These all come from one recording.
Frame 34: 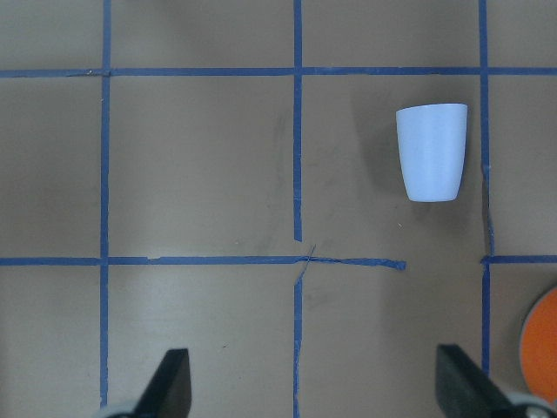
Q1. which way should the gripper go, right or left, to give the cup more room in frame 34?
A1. left

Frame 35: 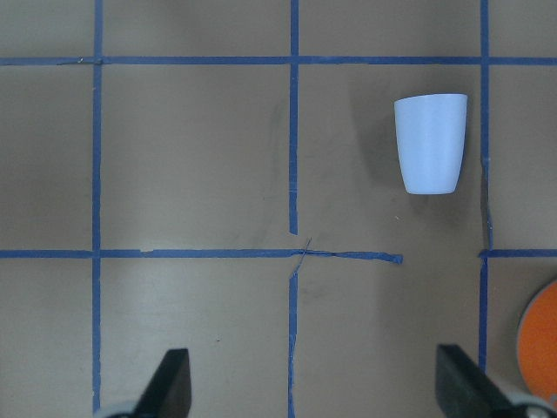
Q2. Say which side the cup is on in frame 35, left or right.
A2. right

